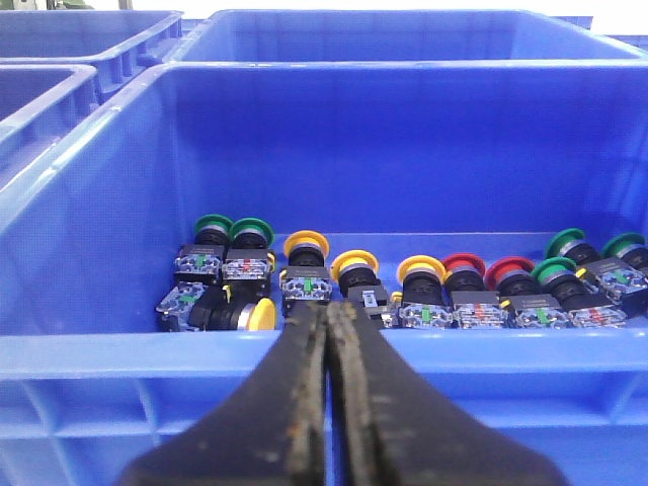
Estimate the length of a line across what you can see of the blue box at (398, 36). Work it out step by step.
Real size: about 42.8 cm
Edges: (186, 36), (599, 36)
Size in pixels = 599 - 186 = 413 px
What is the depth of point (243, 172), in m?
0.44
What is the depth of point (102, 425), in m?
0.15
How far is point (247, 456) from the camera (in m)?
0.06
